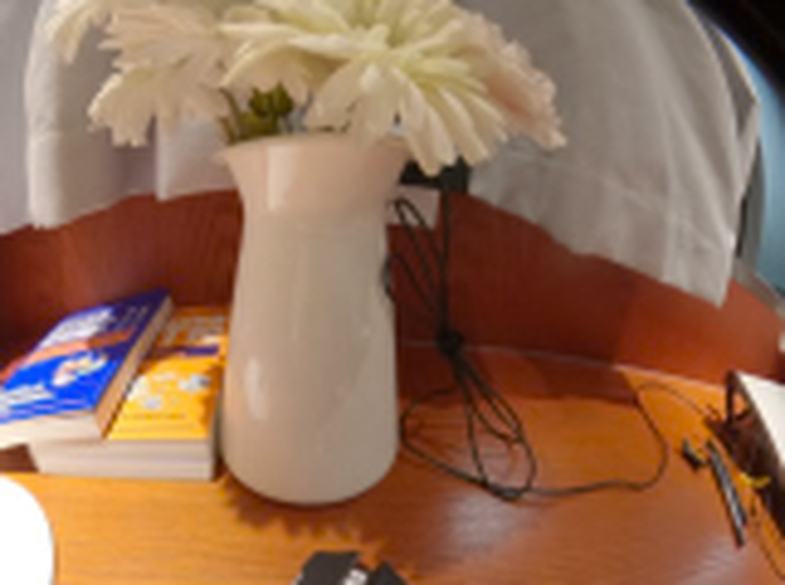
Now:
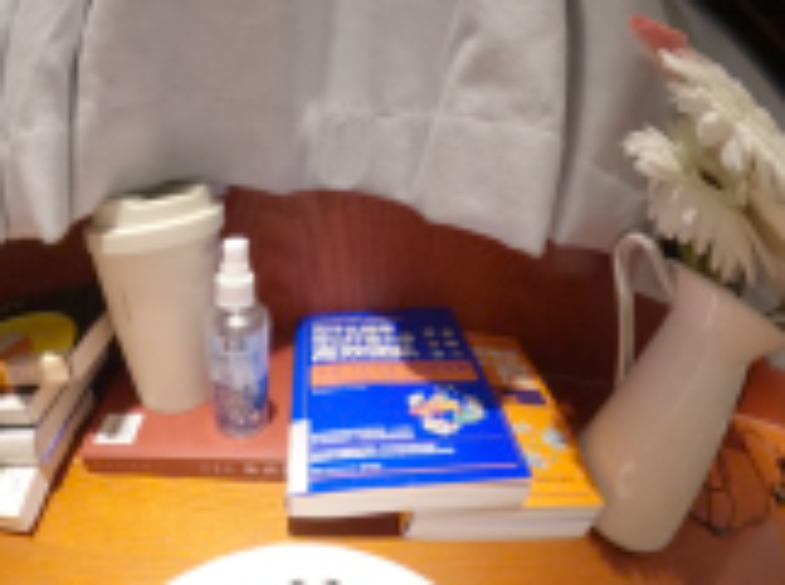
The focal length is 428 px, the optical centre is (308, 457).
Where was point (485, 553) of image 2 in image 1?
[96, 487]
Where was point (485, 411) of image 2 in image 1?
[105, 364]
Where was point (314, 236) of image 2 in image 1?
[56, 254]
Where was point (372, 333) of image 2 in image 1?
[90, 321]
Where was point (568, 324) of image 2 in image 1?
hidden
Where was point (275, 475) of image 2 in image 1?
out of view
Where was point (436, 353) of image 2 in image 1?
[118, 327]
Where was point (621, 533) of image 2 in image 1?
[252, 476]
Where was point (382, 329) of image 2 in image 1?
[100, 316]
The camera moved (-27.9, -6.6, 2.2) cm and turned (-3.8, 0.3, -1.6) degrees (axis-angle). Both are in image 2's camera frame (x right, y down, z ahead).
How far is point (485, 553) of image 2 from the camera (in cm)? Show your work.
In image 1: (96, 487)
Lens distortion: too large to triangulate
Estimated depth ≈ 26.7 cm
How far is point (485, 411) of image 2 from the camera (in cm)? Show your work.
In image 1: (105, 364)
Lens distortion: too large to triangulate
Estimated depth ≈ 27.4 cm
